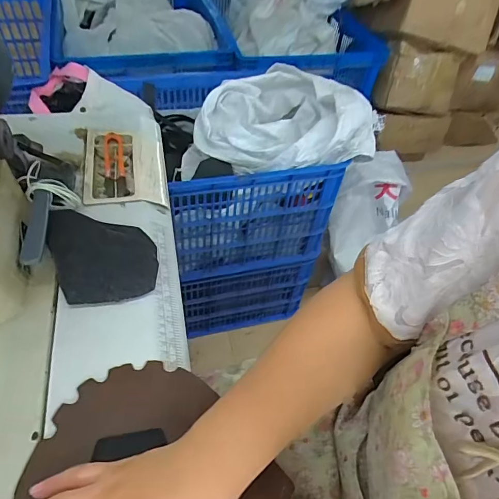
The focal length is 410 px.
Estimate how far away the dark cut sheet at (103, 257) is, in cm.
44.5
